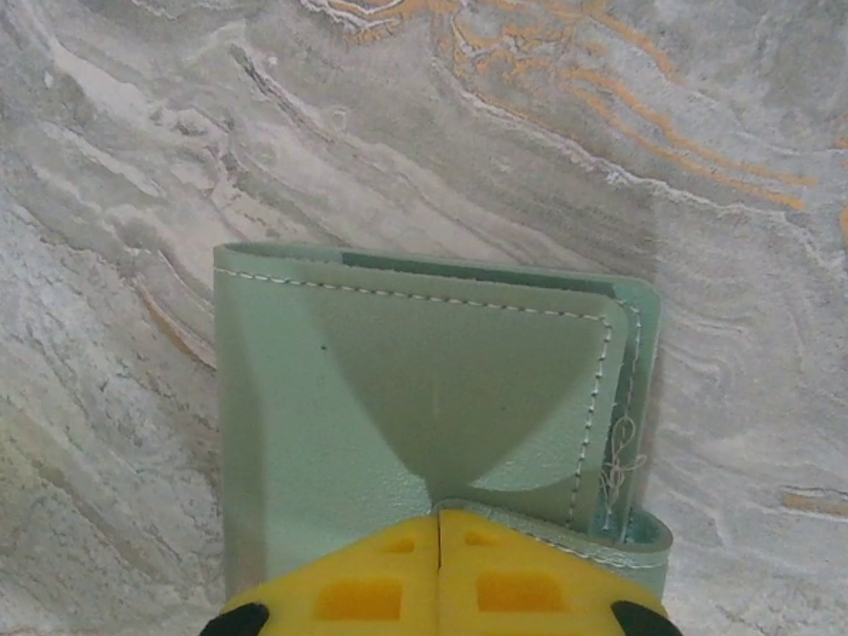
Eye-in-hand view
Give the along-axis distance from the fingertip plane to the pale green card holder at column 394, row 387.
1.2 centimeters
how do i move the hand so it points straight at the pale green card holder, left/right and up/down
Left: 0.7 centimeters, up: 2.3 centimeters
